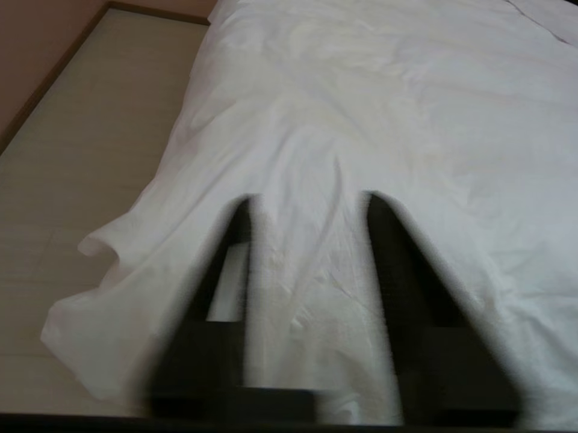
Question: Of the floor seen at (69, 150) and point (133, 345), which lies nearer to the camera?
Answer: Point (133, 345).

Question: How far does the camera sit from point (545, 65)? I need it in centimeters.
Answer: Approximately 112.4 centimeters.

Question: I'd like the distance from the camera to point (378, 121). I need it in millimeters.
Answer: Approximately 662 millimeters.

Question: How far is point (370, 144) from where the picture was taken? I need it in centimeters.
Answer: Approximately 58.5 centimeters.

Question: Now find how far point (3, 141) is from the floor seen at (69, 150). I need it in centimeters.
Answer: Approximately 19.7 centimeters.

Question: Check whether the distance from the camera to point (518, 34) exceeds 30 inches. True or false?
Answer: True.

